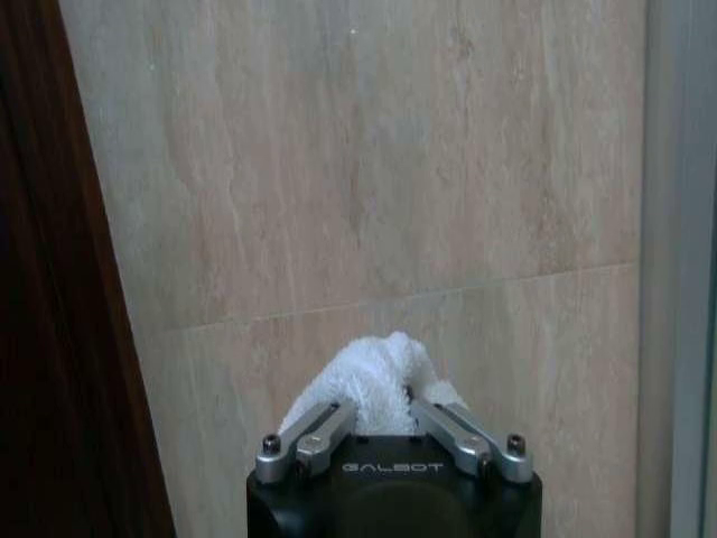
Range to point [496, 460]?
13.0cm.

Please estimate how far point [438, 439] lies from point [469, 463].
1.9cm.

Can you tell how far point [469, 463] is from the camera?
12.6cm.

